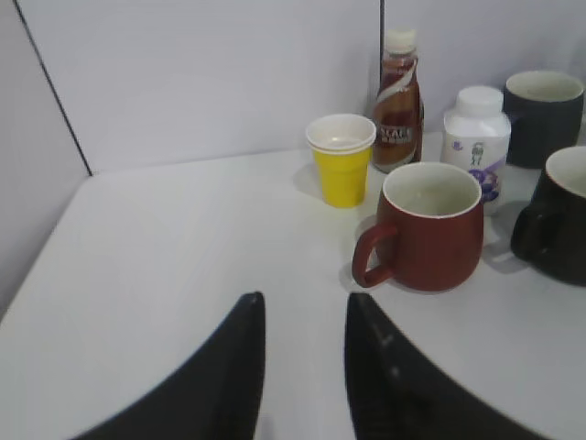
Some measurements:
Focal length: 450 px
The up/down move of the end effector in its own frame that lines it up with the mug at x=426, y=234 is 0.07 m down.
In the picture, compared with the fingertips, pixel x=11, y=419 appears lower.
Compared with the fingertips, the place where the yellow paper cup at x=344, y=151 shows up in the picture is higher.
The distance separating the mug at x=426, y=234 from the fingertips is 0.25 m.
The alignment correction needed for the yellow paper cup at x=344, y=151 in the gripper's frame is 0.05 m right and 0.03 m down.
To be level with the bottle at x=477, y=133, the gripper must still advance 0.31 m.
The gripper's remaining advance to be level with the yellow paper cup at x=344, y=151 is 0.33 m.
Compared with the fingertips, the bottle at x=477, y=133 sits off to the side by 0.16 m right.
